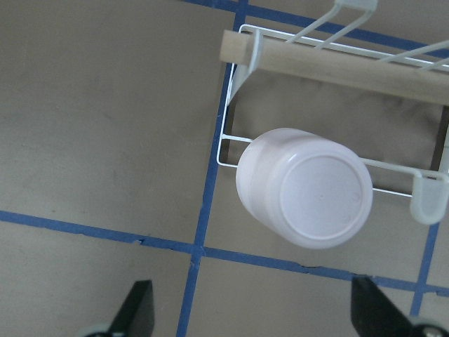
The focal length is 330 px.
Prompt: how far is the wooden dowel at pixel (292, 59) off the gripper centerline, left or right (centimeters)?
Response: Right by 1.7 cm.

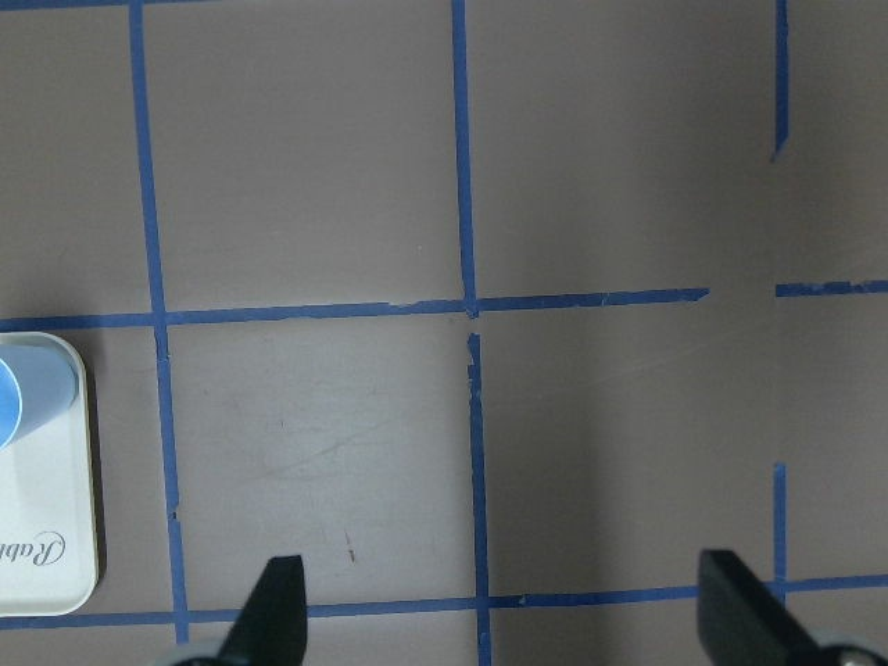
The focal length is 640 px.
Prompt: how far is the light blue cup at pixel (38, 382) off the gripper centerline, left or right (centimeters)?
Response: Left by 29.3 cm.

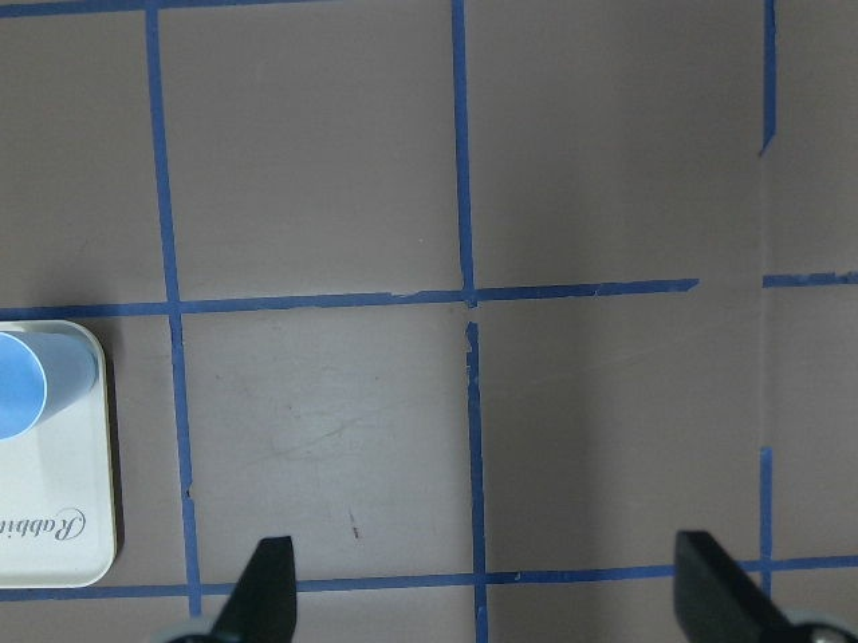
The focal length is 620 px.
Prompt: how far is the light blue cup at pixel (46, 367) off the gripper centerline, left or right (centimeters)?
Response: Left by 28.1 cm.

